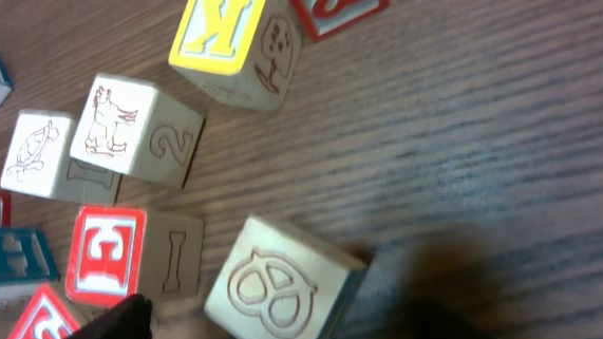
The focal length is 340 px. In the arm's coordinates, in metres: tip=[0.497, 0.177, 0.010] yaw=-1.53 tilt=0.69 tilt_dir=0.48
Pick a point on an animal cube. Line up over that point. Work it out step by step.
Animal cube: at (237, 45)
Going straight down, the gripper lands at: (290, 314)
Gap right in the picture ≈ -0.013 m
Gap up in the picture ≈ 0.078 m
Picture right, in the arm's axes = (cos(yaw), sin(yaw)) = (cos(-1.53), sin(-1.53)) = (0.041, -0.999)
Picture up, in the arm's axes = (-sin(yaw), cos(yaw)) = (0.999, 0.041)
Move = gap right × picture right + gap up × picture up = -0.013 × (0.041, -0.999) + 0.078 × (0.999, 0.041) = (0.077, 0.016) m
Goal = tip + move = (0.497, 0.177) + (0.077, 0.016) = (0.574, 0.193) m
Distance to move = √(0.077² + 0.016²) = 0.079 m
Lined up already (within 0.02 m)? 0.079 ≥ 0.02, so no
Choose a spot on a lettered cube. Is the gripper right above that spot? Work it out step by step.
Lettered cube: at (42, 173)
Going straight down, the gripper lands at: (290, 314)
Gap right in the picture ≈ -0.092 m
Gap up in the picture ≈ 0.045 m
Picture right, in the arm's axes = (cos(yaw), sin(yaw)) = (cos(-1.53), sin(-1.53)) = (0.041, -0.999)
Picture up, in the arm's axes = (-sin(yaw), cos(yaw)) = (0.999, 0.041)
Move = gap right × picture right + gap up × picture up = -0.092 × (0.041, -0.999) + 0.045 × (0.999, 0.041) = (0.041, 0.094) m
Goal = tip + move = (0.497, 0.177) + (0.041, 0.094) = (0.538, 0.271) m
Distance to move = √(0.041² + 0.094²) = 0.103 m
Lined up (within 0.02 m)? 0.103 ≥ 0.02, so no
